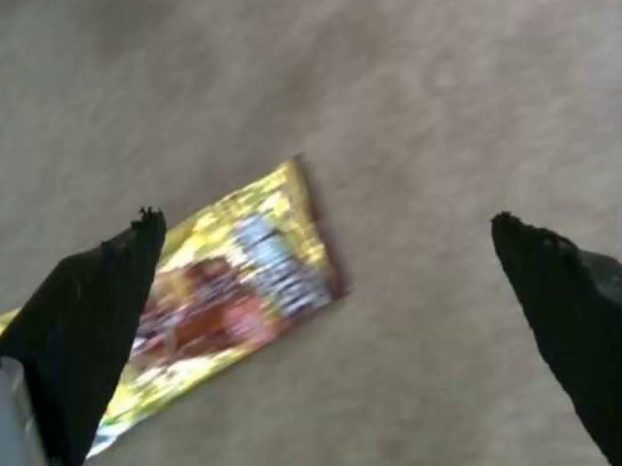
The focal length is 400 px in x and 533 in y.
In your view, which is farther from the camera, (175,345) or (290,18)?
(290,18)

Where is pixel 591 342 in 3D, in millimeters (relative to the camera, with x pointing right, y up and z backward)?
(62, -18, -90)

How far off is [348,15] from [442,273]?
16.7 centimetres

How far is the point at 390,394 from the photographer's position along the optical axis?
9.47 inches

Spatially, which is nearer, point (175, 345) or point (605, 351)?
point (605, 351)

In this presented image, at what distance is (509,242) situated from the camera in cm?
11.9

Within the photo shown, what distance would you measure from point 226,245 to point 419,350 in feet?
0.42

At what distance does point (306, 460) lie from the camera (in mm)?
227

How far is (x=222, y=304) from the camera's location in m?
0.24

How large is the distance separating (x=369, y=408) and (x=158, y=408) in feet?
0.40

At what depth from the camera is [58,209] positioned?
25.2 centimetres

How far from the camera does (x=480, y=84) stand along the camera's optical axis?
307 millimetres

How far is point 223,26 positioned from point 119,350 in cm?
25.0

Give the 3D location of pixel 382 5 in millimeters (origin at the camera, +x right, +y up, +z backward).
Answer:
(57, 137, -320)

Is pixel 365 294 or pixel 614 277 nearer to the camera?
pixel 614 277

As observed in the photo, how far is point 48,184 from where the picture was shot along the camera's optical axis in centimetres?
25.5

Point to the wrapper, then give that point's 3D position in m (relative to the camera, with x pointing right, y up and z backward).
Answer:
[223, 296], at (-0.053, -0.029, -0.242)

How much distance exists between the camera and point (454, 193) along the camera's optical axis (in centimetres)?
28.1
